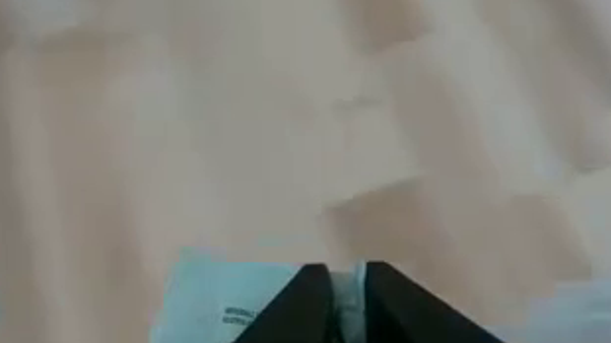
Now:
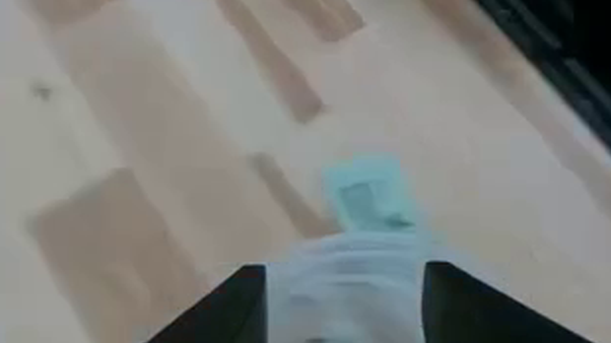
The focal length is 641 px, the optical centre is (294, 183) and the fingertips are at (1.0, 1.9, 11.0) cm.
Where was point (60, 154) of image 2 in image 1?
[360, 160]
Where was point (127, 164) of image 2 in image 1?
[416, 177]
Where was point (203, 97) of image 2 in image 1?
[490, 134]
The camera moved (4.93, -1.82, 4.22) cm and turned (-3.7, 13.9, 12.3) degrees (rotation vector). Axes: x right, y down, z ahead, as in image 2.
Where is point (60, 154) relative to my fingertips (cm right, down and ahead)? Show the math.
Same point in image 1: (360, 160)
Lens distortion: small
Without the rotation = (360, 160) rotated by (3.7, -13.9, -12.3) degrees = (194, 121)
Disparity in x = 194 - 60 = 134 px
Pixels from centre = 194 - 294 = -100 px
Depth = (focal length * move right - pixels from centre * move ahead) / disparity = (641 * 4.93 - (-100) * 4.22) / 134 = (3160.13 - (-422)) / 134 = 3582.13 / 134 = 26.7 cm
Right of the camera = (x - centre x) * depth / focal length = (60 - 294) * 26.7 / 641 = -9.7 cm
Down from the camera = (y - centre y) * depth / focal length = (154 - 183) * 26.7 / 641 = -1.2 cm
Offset = (right, down, depth) - fingertips = (-9.7, -1.2, 26.7) - (1.0, 1.9, 11.0) = (-10.7, -3.1, 15.7) cm
Between the fingers? no
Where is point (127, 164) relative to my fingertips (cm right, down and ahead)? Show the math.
Same point in image 1: (416, 177)
Lens distortion: small
Without the rotation = (416, 177) rotated by (3.7, -13.9, -12.3) degrees = (252, 127)
Disparity in x = 252 - 127 = 125 px
Pixels from centre = 252 - 294 = -42 px
Depth = (focal length * move right - pixels from centre * move ahead) / disparity = (641 * 4.93 - (-42) * 4.22) / 125 = (3160.13 - (-177.24)) / 125 = 3337.37 / 125 = 26.7 cm
Right of the camera = (x - centre x) * depth / focal length = (127 - 294) * 26.7 / 641 = -7.0 cm
Down from the camera = (y - centre y) * depth / focal length = (164 - 183) * 26.7 / 641 = -0.8 cm
Offset = (right, down, depth) - fingertips = (-7.0, -0.8, 26.7) - (1.0, 1.9, 11.0) = (-8.0, -2.7, 15.7) cm
Between the fingers? no
